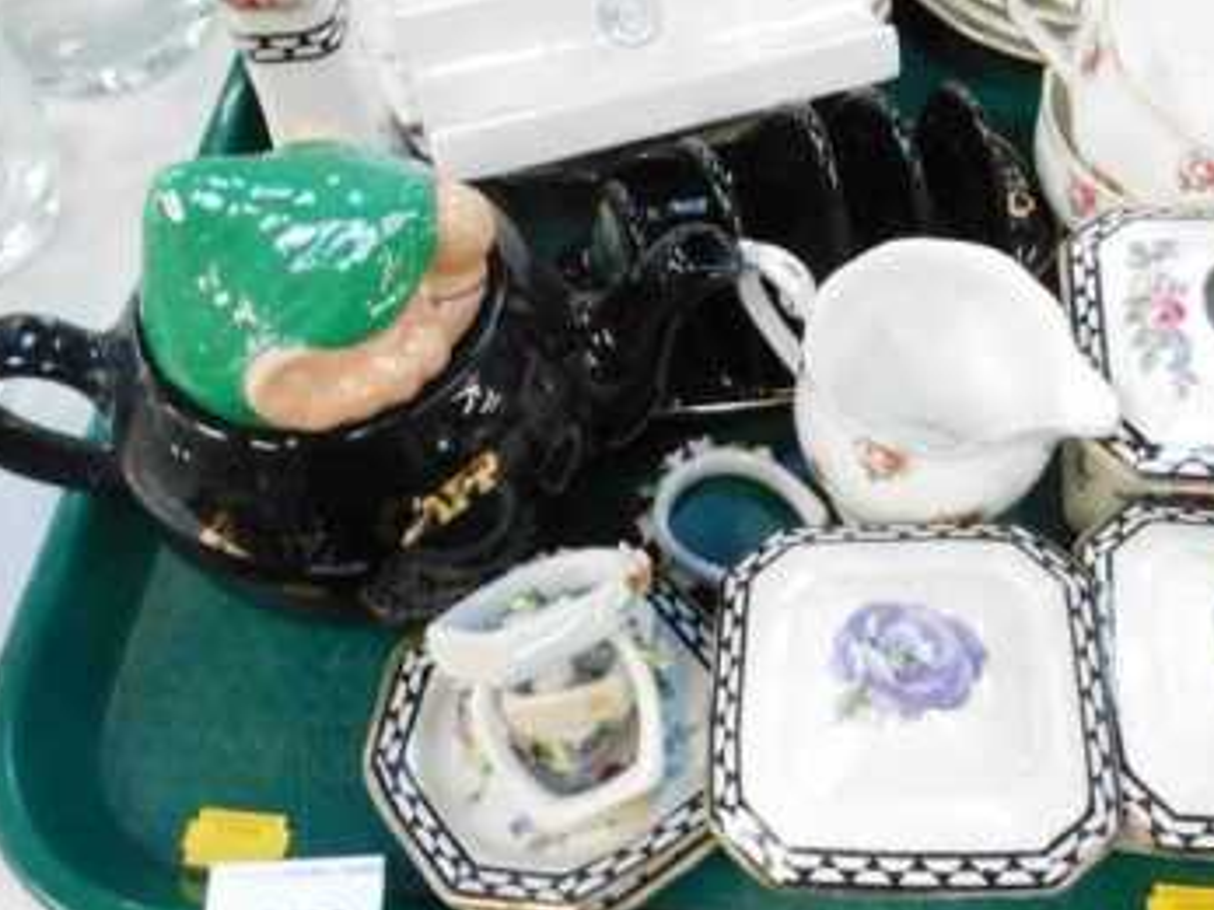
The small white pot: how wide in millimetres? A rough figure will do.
107 mm, roughly.
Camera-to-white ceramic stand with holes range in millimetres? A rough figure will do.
780 mm.
